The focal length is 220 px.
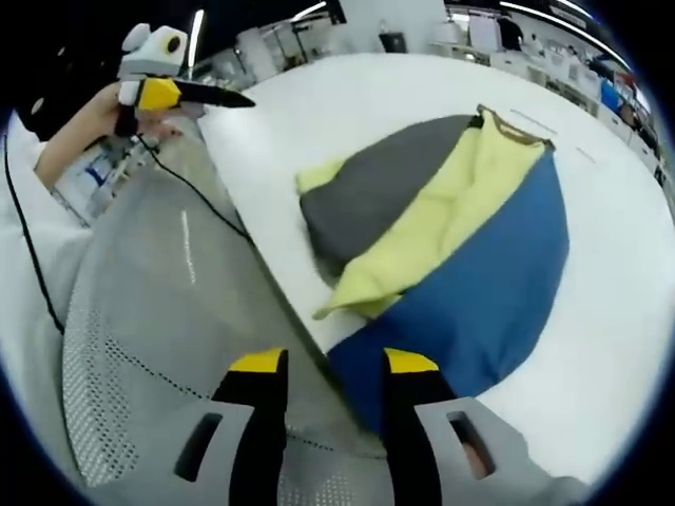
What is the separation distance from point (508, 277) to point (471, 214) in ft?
0.226

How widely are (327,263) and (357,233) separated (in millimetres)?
38

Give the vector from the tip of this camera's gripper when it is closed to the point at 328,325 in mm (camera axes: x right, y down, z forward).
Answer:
(-16, 1, 44)

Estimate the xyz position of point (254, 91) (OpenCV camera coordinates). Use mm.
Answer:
(-511, -1053, 1099)

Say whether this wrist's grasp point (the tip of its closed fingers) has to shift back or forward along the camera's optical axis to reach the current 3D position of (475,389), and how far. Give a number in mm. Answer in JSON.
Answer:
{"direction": "back", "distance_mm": 21}

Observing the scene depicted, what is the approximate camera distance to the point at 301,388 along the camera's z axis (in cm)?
16.0

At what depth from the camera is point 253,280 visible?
9.26 inches

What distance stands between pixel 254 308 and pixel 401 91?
22.46 inches

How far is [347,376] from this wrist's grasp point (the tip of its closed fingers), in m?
0.034

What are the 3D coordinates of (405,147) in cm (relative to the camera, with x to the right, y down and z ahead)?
(9.5, -14.2, 26.3)

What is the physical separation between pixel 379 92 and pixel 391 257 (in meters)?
0.516

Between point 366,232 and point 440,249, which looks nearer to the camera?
point 440,249

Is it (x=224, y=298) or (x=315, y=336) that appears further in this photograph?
(x=224, y=298)

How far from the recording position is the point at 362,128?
343 mm

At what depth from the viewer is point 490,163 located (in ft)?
0.679

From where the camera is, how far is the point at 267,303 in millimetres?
219

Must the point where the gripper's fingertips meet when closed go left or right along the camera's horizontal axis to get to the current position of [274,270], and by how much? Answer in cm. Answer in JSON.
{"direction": "left", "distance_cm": 7.0}

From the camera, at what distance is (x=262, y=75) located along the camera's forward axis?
456.4 centimetres

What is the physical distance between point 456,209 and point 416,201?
4.5 centimetres

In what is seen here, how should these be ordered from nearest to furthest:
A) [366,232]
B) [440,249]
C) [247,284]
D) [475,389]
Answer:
[475,389], [440,249], [366,232], [247,284]

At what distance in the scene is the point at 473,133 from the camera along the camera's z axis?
0.258 meters

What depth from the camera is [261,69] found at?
173.96 inches

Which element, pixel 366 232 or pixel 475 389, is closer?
pixel 475 389

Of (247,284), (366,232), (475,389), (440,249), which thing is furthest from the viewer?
(247,284)

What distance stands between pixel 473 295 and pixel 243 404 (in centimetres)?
14.3

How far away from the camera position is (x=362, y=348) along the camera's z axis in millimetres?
140

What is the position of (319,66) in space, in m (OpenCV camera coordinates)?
(-0.094, -1.188, 1.051)
